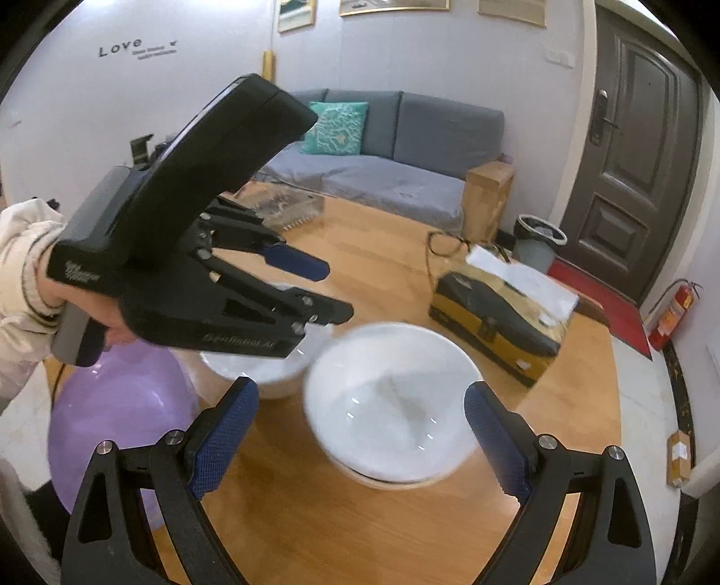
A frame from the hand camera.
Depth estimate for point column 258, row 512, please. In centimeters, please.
Around 15.8 centimetres.
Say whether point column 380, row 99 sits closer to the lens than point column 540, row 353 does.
nope
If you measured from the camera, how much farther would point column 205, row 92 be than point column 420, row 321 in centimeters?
About 101.3 centimetres.
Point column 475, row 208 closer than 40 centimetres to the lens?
nope
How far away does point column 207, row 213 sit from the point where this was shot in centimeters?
I'd estimate 14.5 centimetres.
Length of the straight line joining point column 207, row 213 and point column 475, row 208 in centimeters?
That's roughly 91.4 centimetres.
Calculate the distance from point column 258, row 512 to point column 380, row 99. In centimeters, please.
185.6 centimetres or so.
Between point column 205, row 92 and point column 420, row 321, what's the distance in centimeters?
approx 225.8 centimetres
